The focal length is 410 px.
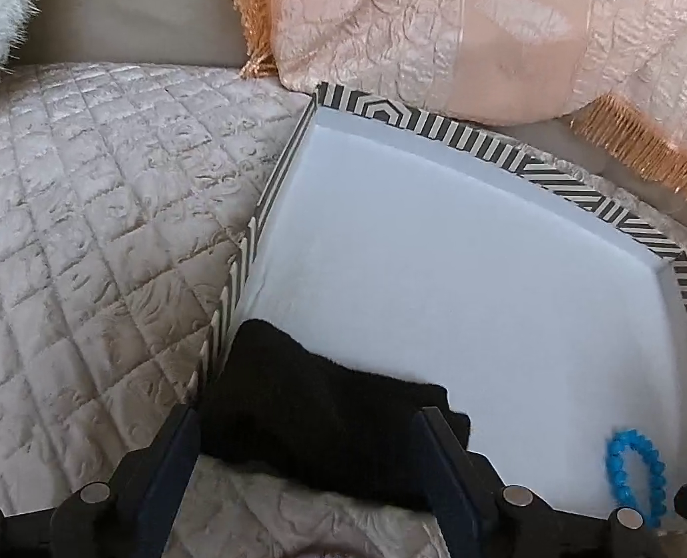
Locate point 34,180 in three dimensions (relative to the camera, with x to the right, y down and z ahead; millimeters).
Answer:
(-193, -68, 202)

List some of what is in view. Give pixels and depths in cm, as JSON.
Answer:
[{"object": "striped-rim tray", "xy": [503, 152], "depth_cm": 25.7}, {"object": "peach fringed throw", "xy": [510, 1], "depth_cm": 24.0}, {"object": "black cloth", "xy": [330, 414], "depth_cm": 13.5}]

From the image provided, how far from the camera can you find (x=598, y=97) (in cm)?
27.2

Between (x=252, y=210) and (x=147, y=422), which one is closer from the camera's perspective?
(x=147, y=422)

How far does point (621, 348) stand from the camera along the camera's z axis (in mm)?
232

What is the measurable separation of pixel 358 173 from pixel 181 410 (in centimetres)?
18.9

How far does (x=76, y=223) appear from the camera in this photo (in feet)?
0.63

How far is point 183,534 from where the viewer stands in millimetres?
128

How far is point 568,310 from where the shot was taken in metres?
0.23

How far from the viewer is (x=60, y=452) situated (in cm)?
13.0

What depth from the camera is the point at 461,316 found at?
0.21 meters

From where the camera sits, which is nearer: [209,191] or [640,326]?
[209,191]

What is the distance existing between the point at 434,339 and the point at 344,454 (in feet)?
0.29

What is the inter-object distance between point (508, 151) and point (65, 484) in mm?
311

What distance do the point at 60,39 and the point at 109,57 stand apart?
6.4cm

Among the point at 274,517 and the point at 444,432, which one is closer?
the point at 444,432

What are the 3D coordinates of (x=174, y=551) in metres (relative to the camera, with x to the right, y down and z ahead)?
(-0.063, 0.104, 0.123)

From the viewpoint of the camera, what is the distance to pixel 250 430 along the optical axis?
12.2 centimetres
